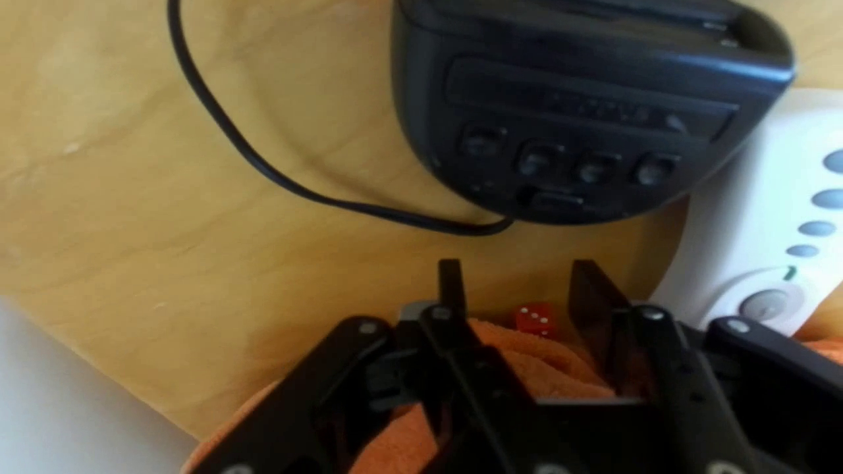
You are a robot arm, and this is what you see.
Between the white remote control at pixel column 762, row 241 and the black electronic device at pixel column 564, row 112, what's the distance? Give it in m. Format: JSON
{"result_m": 0.082}
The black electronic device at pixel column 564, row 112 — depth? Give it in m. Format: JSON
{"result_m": 0.115}
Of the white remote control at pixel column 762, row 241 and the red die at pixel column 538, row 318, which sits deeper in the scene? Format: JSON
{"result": "red die"}
